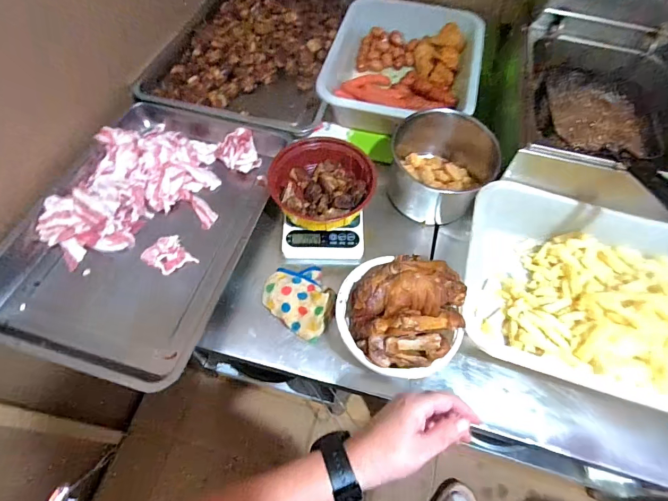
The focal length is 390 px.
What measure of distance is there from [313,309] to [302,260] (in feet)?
0.343

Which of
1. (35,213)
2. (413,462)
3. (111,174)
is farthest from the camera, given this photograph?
(111,174)

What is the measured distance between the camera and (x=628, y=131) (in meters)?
0.669

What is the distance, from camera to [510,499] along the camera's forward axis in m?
1.112

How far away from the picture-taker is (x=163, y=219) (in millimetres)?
657

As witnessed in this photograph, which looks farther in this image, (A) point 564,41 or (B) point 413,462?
(A) point 564,41

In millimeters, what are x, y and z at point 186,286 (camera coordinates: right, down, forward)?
(-228, 55, 596)

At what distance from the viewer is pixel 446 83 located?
2.725ft

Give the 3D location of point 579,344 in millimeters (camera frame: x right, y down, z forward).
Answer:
(334, 128, 523)

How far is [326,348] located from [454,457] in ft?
2.894

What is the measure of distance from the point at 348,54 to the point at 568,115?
1.558 feet

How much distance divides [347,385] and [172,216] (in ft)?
1.327

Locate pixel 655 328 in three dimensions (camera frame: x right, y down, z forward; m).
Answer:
(0.429, 0.104, 0.514)

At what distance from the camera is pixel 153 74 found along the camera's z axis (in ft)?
2.578

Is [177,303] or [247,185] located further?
[247,185]

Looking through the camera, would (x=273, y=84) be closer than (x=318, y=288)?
No

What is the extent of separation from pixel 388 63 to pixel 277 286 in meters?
0.611

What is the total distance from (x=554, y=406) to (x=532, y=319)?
4.68 inches

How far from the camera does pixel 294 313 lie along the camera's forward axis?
558 millimetres

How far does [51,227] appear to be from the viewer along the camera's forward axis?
0.596 meters

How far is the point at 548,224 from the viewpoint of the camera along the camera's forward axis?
0.635 meters

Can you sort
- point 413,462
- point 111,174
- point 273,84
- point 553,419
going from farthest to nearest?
point 273,84 > point 111,174 > point 553,419 > point 413,462

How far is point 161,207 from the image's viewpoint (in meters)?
0.655
